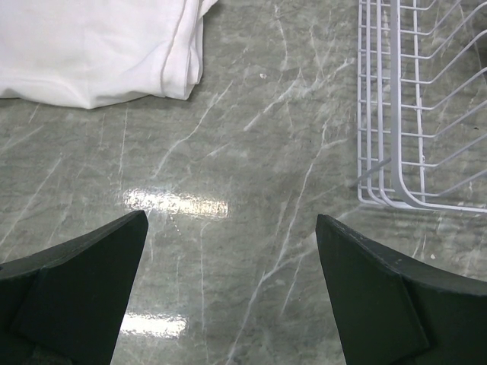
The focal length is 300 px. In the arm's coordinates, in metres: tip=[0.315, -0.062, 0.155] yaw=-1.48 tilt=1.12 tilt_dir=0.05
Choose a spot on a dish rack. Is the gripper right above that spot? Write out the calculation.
Dish rack: pixel (421, 115)
Going straight down, the gripper lands at: (223, 237)
Error right in the picture ≈ 0.214 m
Error up in the picture ≈ 0.137 m
Picture right, in the arm's axes = (cos(yaw), sin(yaw)) = (cos(-1.48), sin(-1.48)) = (0.091, -0.996)
Picture up, in the arm's axes = (-sin(yaw), cos(yaw)) = (0.996, 0.091)
Move = error right × picture right + error up × picture up = 0.214 × (0.091, -0.996) + 0.137 × (0.996, 0.091) = (0.156, -0.201) m
New position = tip + move = (0.315, -0.062) + (0.156, -0.201) = (0.471, -0.263) m
Length of the move = √(0.156² + (-0.201)²) = 0.254 m
Lined up (within 0.02 m)? 0.254 ≥ 0.02, so no
